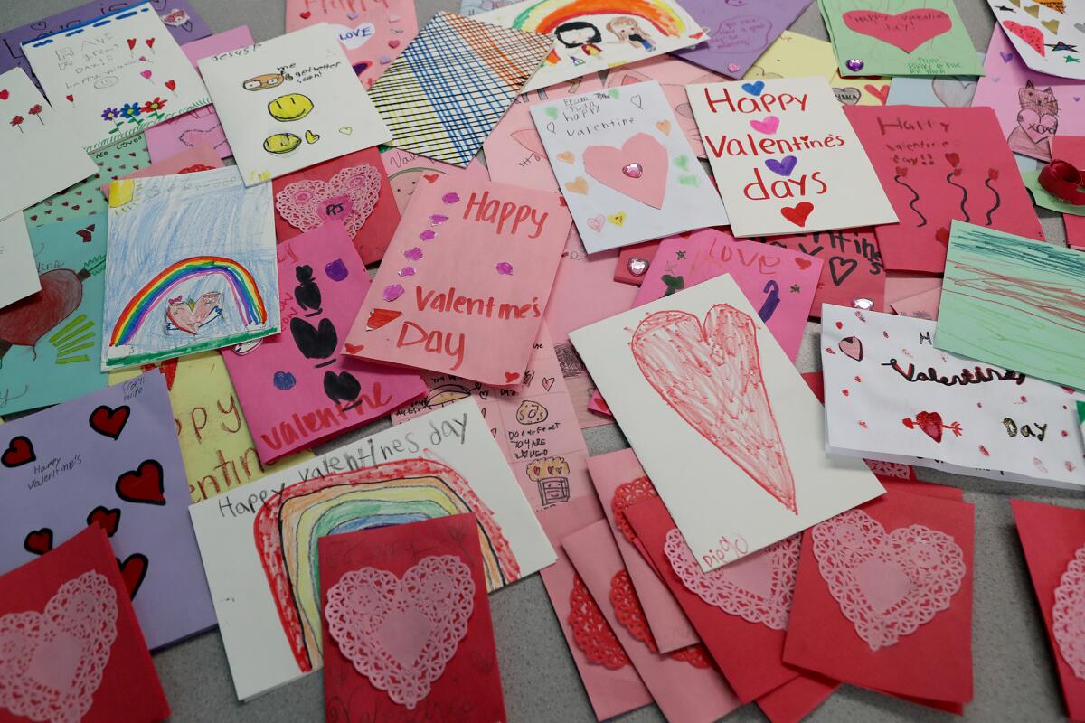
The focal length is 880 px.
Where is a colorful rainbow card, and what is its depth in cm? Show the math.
Position in the image: (189, 267)
Endpoints: (132, 364), (239, 173)
Size in pixels = sqrt((239 - 132)^2 + (364 - 173)^2) = 219 px
Physical size: about 17.3 cm
Distance = focal length * physical size / size in pixels = 880 * 17.3 / 219 = 69.5 cm
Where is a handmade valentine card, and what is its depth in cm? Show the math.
Position in the image: (338, 504)
Endpoints: (217, 599), (499, 456)
Size in pixels = sqrt((499 - 217)^2 + (599 - 456)^2) = 316 px
Physical size: about 21.6 cm
Distance = focal length * physical size / size in pixels = 880 * 21.6 / 316 = 60.2 cm
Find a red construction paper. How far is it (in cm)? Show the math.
Position in the image: (910, 653)
Endpoints: (857, 684), (946, 500)
Size in pixels = sqrt((946 - 857)^2 + (684 - 500)^2) = 204 px
Physical size: about 12.8 cm
Distance = focal length * physical size / size in pixels = 880 * 12.8 / 204 = 55.2 cm
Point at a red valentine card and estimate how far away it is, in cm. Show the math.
Position in the image: (888, 597)
Endpoints: (881, 690), (899, 491)
Size in pixels = sqrt((899 - 881)^2 + (690 - 491)^2) = 200 px
Physical size: about 12.8 cm
Distance = focal length * physical size / size in pixels = 880 * 12.8 / 200 = 56.3 cm
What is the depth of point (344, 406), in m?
0.64
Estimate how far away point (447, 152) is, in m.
0.77
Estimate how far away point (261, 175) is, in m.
0.74
